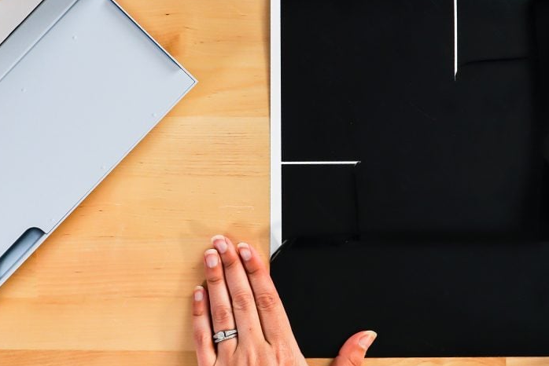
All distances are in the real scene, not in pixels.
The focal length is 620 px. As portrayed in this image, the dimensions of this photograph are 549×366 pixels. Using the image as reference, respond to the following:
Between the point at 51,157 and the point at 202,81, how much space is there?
18 cm

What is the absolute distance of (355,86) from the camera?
0.70m

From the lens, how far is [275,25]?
27.7 inches

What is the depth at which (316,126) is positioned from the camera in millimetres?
702

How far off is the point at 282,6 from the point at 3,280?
1.41 feet

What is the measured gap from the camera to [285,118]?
2.31 ft

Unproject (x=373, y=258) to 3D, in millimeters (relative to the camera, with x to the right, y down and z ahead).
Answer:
(112, 85, 699)

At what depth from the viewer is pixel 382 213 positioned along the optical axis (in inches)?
27.5

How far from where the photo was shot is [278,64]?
0.70m

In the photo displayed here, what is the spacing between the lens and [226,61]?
711 millimetres

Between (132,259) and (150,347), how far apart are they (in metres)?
0.10

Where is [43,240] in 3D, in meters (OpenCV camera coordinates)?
(-0.25, 0.06, 0.70)

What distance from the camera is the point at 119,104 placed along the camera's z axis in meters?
0.68

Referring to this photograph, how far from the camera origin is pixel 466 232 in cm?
69

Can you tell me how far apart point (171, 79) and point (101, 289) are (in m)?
0.25

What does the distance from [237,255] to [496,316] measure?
0.30m

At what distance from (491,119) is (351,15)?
198mm

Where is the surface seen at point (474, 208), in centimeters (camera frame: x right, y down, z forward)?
(23, 3, 69)
